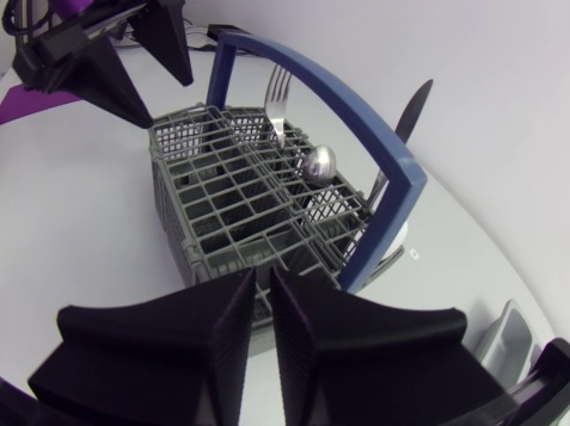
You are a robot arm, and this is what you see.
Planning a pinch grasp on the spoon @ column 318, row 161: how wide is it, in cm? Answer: ~3.1 cm
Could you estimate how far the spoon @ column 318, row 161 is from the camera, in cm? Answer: ~21.1 cm
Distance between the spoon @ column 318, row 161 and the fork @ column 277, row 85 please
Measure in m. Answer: ~0.075 m
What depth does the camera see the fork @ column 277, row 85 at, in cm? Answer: ~21.7 cm
